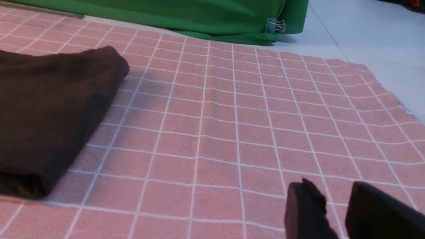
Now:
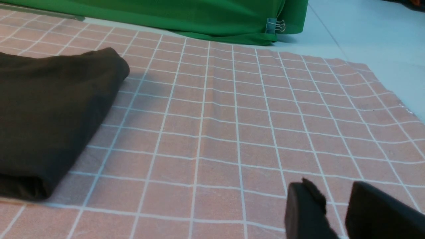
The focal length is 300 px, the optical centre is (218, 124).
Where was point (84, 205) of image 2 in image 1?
[83, 204]
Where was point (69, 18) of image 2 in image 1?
[68, 16]
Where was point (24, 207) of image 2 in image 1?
[22, 205]
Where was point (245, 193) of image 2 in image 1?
[244, 193]
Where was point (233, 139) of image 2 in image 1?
[233, 139]
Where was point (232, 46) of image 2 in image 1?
[232, 46]
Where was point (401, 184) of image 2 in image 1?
[400, 185]
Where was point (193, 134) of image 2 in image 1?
[192, 133]
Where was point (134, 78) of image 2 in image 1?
[134, 77]
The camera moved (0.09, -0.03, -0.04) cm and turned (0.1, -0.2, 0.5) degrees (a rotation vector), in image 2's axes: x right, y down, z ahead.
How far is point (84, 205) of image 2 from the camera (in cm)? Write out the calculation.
Same point in image 1: (83, 204)
Lens distortion: small
With the camera's turn undone = (83, 204) rotated by (-0.1, 0.2, -0.5) degrees = (85, 206)
Parallax in x = 85 - 84 = 1 px, too small to triangulate
Estimated depth: about 26.1 cm
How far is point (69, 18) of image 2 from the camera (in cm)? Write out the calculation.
Same point in image 1: (68, 16)
Lens distortion: small
With the camera's turn undone = (68, 16) rotated by (-0.1, 0.2, -0.5) degrees = (68, 18)
Parallax in x = 68 - 69 = -1 px, too small to triangulate
Estimated depth: about 63.6 cm
